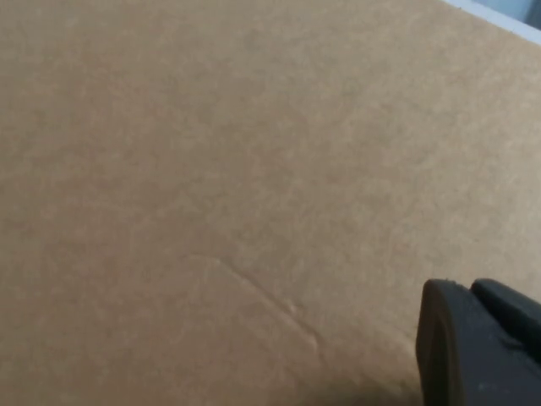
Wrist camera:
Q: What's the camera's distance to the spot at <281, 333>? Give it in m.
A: Approx. 0.151 m.
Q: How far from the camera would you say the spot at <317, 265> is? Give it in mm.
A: Approx. 166 mm.
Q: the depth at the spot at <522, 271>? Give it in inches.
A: Approx. 6.6 in.
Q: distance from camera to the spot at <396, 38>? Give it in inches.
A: Approx. 9.9 in.
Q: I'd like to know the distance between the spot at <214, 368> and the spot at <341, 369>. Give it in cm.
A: Approx. 3.6 cm.
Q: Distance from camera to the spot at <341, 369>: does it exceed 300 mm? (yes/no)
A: No.
